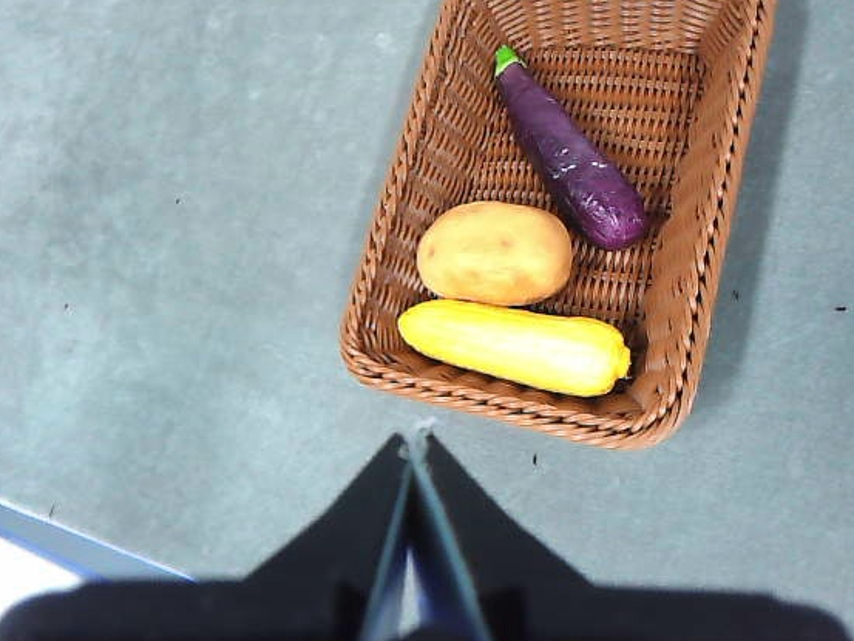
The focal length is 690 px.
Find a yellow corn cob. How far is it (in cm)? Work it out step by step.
Pixel: (516, 348)
Opposite edges: (400, 333), (630, 363)
Span in the image = √((630 − 400)² + (363 − 333)²) = 232 px
Physical span ≈ 13.0 cm
Depth = focal length × physical span ÷ span in the image = 690 × 13.0 ÷ 232 = 38.7 cm
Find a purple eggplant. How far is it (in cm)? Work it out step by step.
Pixel: (572, 159)
Opposite edges: (538, 171), (581, 132)
Span in the image = √((581 − 538)² + (171 − 132)²) = 58 px
Physical span ≈ 3.3 cm
Depth = focal length × physical span ÷ span in the image = 690 × 3.3 ÷ 58 = 39.3 cm
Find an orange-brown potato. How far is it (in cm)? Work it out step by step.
Pixel: (496, 252)
Opposite edges: (418, 242), (571, 263)
Span in the image = √((571 − 418)² + (263 − 242)²) = 154 px
Physical span ≈ 8.9 cm
Depth = focal length × physical span ÷ span in the image = 690 × 8.9 ÷ 154 = 39.9 cm
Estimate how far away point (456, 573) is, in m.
0.083
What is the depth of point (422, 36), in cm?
52.5
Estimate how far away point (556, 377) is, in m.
0.368
